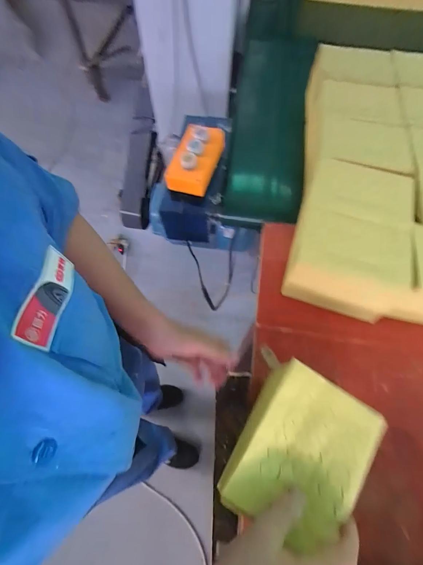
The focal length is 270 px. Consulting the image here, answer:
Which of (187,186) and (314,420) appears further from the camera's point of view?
(187,186)

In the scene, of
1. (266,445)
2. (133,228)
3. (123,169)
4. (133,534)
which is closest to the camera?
(266,445)

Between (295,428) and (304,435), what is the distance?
11 mm

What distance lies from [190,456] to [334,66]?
52.31 inches

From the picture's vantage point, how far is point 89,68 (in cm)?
168.7

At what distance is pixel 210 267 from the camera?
1257 mm

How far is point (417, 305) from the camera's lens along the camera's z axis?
424mm

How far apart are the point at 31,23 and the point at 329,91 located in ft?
7.128

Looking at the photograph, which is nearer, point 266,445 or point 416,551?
point 266,445

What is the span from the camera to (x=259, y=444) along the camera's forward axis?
0.972 ft

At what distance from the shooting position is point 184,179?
19.28 inches

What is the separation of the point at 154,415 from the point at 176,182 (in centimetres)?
98.4

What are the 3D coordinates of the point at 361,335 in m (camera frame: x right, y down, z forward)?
(0.251, 0.089, 0.459)

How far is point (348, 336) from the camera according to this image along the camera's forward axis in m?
0.461

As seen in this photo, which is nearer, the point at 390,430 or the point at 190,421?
the point at 390,430

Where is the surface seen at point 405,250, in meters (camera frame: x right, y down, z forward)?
(0.286, -0.046, 0.404)

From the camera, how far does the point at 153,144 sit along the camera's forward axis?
145.8 centimetres

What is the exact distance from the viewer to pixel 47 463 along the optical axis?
0.189 meters

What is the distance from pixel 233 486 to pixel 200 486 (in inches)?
38.39

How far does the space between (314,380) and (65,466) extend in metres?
0.257

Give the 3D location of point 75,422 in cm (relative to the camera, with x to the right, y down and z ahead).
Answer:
(-10.1, 10.4, 20.4)

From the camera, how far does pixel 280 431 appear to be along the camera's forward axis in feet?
0.994

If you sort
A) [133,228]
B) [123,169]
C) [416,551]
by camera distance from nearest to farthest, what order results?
[416,551] → [133,228] → [123,169]
